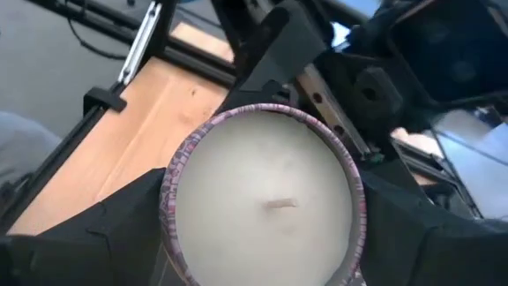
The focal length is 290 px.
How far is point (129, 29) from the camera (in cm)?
55.6
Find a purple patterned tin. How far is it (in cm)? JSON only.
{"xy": [264, 212], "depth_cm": 8.4}
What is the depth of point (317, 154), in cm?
9.0
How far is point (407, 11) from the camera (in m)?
0.123
